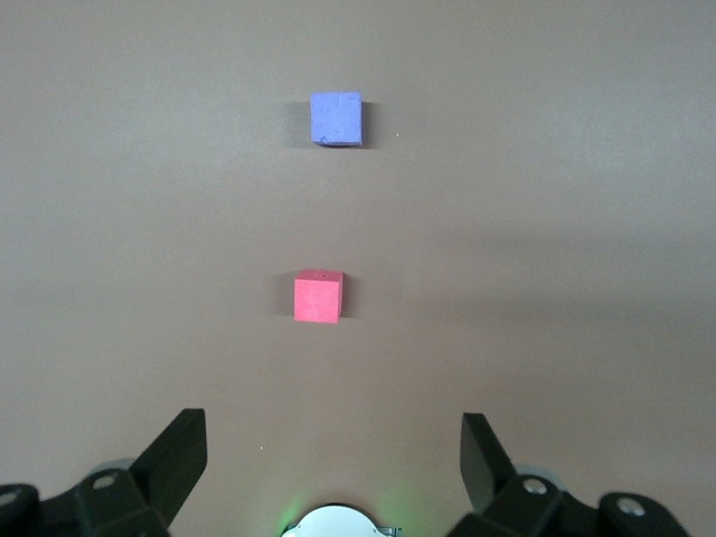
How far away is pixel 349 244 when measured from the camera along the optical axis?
625 mm

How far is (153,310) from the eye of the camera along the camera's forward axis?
2.152 ft

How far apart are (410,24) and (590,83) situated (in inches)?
9.84

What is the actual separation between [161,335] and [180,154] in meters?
0.273

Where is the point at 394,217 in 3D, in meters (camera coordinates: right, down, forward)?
(0.046, -0.079, 0.615)

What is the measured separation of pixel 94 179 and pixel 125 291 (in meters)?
0.168

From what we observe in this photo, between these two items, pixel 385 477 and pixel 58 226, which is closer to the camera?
pixel 58 226

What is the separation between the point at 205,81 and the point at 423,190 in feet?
1.089

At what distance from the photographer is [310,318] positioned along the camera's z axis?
1.925 ft

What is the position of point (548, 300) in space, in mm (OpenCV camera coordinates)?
(274, 40, 633)

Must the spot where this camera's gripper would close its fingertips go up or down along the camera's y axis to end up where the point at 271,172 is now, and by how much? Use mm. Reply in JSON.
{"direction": "up", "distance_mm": 203}

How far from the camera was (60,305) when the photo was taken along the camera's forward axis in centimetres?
65.9

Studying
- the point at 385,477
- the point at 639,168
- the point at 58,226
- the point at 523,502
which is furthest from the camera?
the point at 385,477

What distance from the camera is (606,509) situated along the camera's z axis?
96 millimetres

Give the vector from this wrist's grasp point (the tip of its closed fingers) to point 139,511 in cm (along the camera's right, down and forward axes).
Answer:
(-3.5, -1.4, -7.7)

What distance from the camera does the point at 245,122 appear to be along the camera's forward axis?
1.945 ft

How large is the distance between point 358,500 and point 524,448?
284mm

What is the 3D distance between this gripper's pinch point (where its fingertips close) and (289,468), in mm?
611

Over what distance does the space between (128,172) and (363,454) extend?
21.88 inches

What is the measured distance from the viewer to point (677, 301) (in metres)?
0.627

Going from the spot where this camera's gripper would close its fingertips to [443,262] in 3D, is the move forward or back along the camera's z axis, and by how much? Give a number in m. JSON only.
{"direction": "forward", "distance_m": 0.462}

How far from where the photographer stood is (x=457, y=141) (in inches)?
23.20

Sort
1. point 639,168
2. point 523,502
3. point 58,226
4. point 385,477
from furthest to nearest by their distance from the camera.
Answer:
point 385,477 → point 58,226 → point 639,168 → point 523,502

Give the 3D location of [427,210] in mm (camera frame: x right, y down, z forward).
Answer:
(93, -88, 611)

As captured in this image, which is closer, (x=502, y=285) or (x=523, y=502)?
(x=523, y=502)

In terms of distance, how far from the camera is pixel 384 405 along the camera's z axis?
0.677 metres
